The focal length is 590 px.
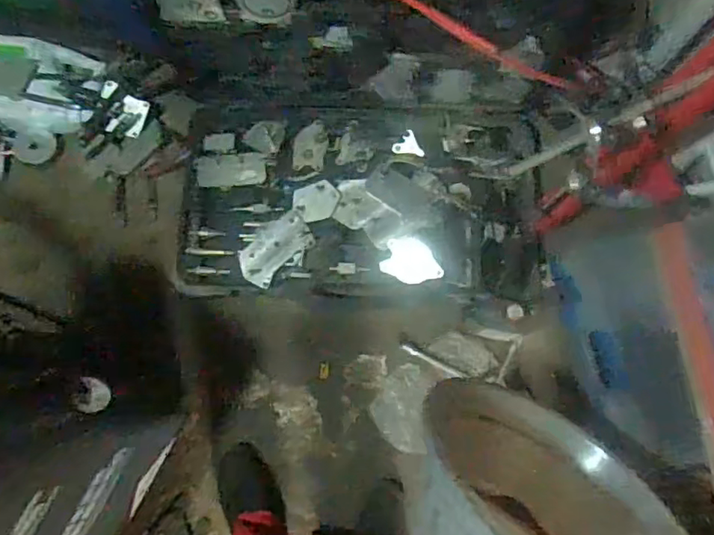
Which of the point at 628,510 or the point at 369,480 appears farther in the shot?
the point at 369,480

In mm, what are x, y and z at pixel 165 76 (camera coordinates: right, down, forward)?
(-430, -431, 1324)

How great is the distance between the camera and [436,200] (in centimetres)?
130.4

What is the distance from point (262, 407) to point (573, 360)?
686 mm

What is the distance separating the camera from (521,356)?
131.2 cm

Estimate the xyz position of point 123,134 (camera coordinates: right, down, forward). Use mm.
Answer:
(-546, -314, 1386)

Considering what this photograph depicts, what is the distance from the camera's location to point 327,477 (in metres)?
1.297

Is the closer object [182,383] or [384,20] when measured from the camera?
[384,20]

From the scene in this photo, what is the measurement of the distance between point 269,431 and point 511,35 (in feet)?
3.152

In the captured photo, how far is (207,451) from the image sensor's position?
1.303m

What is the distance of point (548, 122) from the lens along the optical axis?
1344 millimetres

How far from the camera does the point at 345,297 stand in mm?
1313

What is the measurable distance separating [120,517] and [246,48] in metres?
0.998

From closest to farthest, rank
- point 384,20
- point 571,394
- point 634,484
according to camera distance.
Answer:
point 634,484, point 384,20, point 571,394

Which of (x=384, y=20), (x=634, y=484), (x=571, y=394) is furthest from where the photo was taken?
(x=571, y=394)

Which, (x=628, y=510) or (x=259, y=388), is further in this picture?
(x=259, y=388)

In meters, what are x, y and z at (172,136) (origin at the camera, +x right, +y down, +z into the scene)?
(-0.423, -0.302, 1.355)

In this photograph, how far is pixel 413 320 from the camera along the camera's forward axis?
4.299ft

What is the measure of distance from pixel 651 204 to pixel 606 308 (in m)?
0.238

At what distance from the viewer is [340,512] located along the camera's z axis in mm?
1279

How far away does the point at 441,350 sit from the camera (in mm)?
1317

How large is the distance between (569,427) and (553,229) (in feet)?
1.475

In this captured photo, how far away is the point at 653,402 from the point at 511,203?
52.4 centimetres
